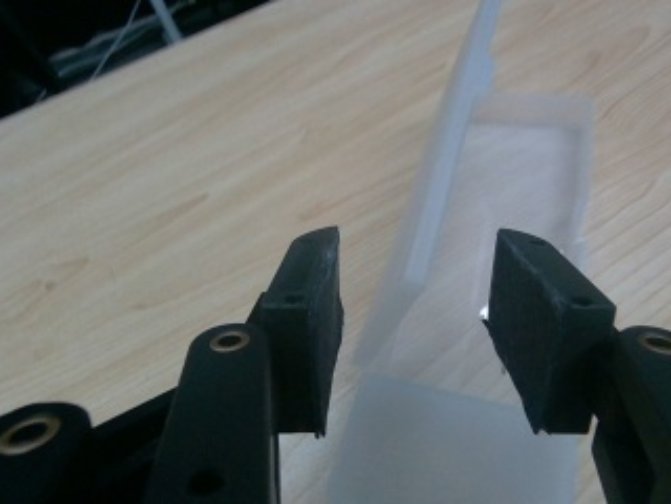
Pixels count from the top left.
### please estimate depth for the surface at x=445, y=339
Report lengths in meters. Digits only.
0.184

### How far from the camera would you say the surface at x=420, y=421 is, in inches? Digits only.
6.6

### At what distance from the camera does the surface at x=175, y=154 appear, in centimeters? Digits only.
30.2

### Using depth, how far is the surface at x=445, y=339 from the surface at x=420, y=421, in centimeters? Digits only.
3.5

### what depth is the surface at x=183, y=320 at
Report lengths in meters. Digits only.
0.222

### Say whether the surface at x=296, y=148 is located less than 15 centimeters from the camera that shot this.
nope

